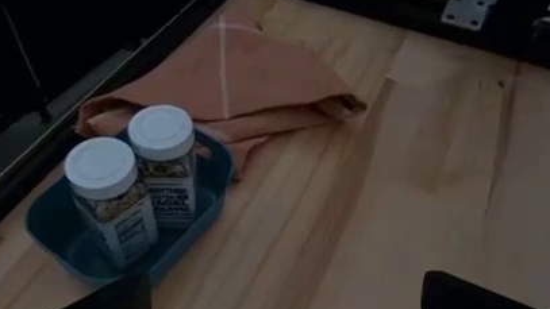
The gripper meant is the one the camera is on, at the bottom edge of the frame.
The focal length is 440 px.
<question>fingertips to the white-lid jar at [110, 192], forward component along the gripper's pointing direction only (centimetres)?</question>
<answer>17.3</answer>
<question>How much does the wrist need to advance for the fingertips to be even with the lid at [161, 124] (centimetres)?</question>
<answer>21.5</answer>
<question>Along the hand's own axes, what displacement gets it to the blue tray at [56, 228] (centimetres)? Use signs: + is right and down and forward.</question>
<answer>(-16.5, 7.0, 22.6)</answer>
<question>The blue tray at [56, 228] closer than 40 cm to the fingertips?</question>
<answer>yes</answer>
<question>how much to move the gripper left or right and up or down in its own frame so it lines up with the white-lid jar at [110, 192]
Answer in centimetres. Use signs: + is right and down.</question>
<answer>(-10.1, 2.5)</answer>
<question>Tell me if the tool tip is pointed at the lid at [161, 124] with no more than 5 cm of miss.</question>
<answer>no</answer>
